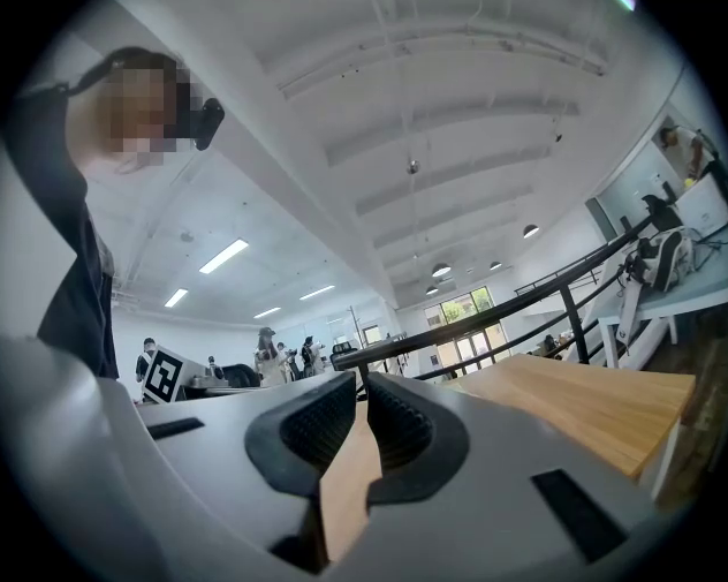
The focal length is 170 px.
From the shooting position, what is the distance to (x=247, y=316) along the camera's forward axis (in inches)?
247.56

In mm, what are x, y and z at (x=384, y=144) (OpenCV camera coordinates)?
(306, -2172, 2120)

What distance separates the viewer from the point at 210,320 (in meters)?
5.01

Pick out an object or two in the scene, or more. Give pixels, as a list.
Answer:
- tabletop (573, 398)

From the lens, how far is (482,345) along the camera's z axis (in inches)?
288.89

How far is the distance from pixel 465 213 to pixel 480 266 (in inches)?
156.03

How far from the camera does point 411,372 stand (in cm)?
382.7

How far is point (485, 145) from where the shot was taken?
2549mm

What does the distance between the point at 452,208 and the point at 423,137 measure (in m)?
2.65

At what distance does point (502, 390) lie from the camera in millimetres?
475

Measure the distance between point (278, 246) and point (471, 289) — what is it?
7.82 metres

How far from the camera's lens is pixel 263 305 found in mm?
6487

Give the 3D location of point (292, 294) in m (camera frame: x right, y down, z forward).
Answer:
(-2.828, 0.142, 6.546)

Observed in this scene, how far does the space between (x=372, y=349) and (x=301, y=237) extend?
12.173 ft

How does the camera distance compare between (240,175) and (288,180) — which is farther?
(240,175)

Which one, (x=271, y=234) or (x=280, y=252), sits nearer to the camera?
(x=271, y=234)

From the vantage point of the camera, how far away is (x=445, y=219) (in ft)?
15.08

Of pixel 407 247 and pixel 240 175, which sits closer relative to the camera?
pixel 240 175
